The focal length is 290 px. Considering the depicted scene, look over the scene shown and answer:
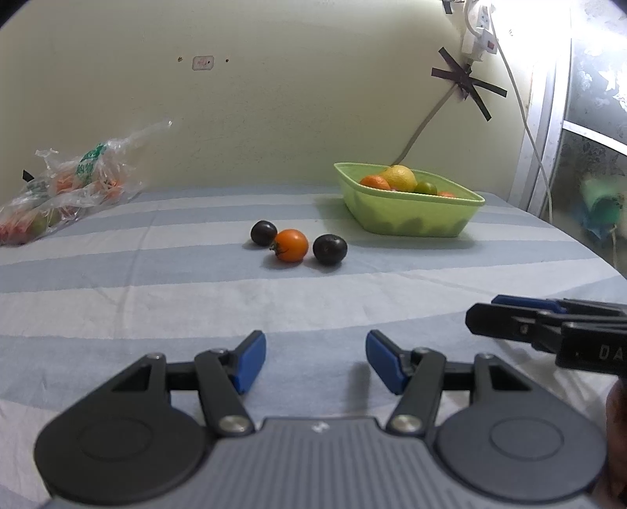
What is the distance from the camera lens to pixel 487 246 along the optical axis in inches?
12.83

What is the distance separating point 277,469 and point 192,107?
1.610ft

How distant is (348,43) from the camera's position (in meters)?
0.385

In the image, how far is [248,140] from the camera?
0.442m

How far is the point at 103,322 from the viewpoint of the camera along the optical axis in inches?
6.44

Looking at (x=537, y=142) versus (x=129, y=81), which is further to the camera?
(x=537, y=142)

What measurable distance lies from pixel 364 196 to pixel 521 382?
0.828 feet

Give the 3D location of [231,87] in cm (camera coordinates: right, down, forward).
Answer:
(-14.0, -29.1, 38.4)

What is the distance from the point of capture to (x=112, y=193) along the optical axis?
0.346 m

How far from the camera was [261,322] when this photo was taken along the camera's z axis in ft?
0.609

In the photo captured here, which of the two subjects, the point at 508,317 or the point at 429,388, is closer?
the point at 429,388

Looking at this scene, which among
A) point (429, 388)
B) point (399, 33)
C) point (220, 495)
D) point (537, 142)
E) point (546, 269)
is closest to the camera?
point (220, 495)

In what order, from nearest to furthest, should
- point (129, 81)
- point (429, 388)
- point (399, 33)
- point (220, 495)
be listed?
point (220, 495), point (429, 388), point (129, 81), point (399, 33)

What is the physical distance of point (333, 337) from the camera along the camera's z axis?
181 mm

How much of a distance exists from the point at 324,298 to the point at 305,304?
0.053 feet

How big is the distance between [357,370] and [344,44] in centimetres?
49.4

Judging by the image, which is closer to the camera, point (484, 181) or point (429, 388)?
point (429, 388)

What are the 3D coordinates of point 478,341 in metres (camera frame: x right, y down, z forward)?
(0.114, 0.051, 0.183)

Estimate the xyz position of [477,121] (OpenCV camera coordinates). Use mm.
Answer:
(352, -329, 522)

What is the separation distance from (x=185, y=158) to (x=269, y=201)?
0.182m

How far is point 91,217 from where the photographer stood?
0.317 metres

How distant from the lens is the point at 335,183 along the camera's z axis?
0.525m

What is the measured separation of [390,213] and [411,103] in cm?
32.8
